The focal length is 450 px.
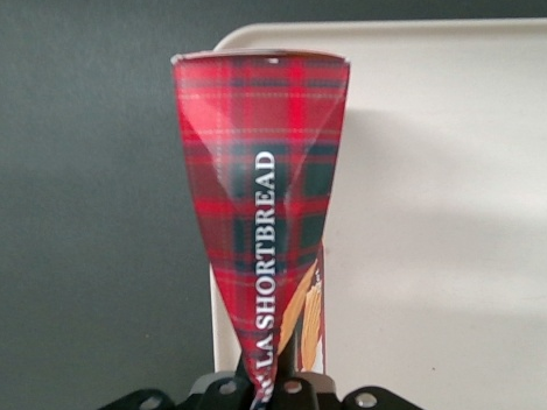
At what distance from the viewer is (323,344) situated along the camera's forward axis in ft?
0.880

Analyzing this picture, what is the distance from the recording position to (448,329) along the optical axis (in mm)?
269

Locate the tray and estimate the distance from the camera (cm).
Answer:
[484,246], 26.1 cm

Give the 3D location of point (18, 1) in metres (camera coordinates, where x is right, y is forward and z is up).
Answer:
(-0.147, 0.268, 0.117)

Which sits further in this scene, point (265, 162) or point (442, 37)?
point (442, 37)

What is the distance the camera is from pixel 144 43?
0.265m

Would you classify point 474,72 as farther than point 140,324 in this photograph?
No

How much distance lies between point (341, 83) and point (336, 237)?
0.168 metres

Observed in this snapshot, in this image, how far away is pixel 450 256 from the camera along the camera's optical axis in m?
0.264

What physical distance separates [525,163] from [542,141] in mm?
16

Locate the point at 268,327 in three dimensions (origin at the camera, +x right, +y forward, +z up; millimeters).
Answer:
(-1, 112, -30)

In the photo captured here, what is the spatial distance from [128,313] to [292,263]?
8.23 inches

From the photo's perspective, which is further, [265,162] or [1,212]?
[1,212]

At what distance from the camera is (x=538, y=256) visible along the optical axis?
259mm

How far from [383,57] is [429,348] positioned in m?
0.177

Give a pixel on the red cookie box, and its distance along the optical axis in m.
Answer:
(264, 192), 0.107 m

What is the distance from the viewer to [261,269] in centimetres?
11.0

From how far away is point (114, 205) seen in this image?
280 mm

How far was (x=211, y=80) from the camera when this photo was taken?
4.20 inches
